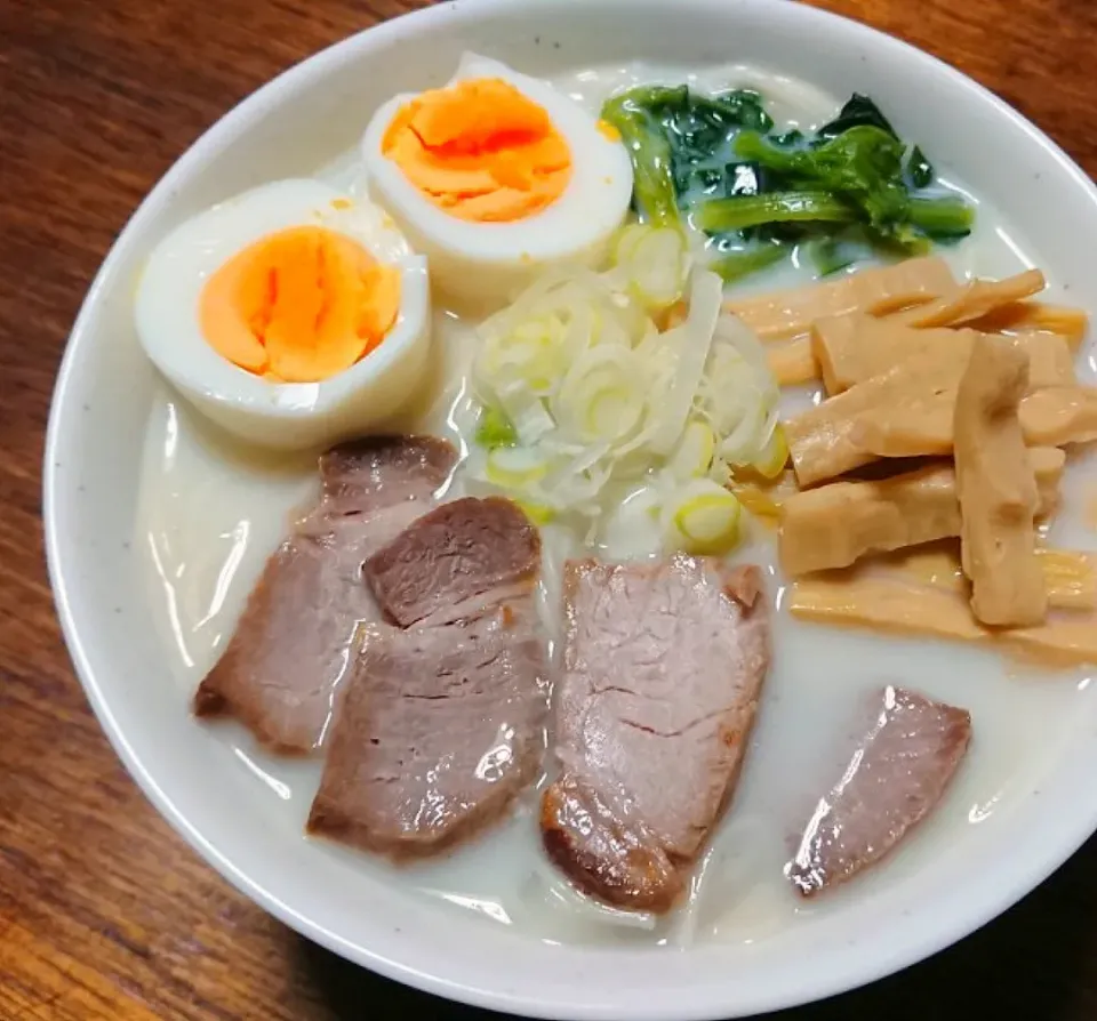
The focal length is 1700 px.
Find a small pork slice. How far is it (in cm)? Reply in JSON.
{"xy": [650, 720], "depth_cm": 27.2}
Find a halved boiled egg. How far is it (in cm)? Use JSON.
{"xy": [289, 314], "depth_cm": 28.9}
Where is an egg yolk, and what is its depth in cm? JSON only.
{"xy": [299, 305], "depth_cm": 29.0}
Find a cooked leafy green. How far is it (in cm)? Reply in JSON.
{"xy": [781, 177], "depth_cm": 31.9}
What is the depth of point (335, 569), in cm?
28.6
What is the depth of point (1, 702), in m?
0.31
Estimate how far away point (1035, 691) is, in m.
0.28
